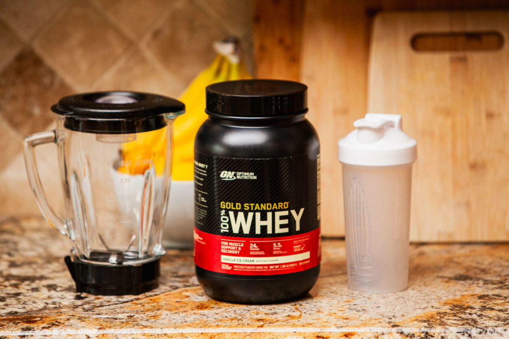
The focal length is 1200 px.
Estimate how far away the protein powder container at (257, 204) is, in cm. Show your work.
Edge pixels: (257, 79), (257, 303)
True span: about 25.3 cm
Apparent span = 303 - 79 = 224 px
Depth = focal length * true span / apparent span = 1200 * 25.3 / 224 = 135.5 cm
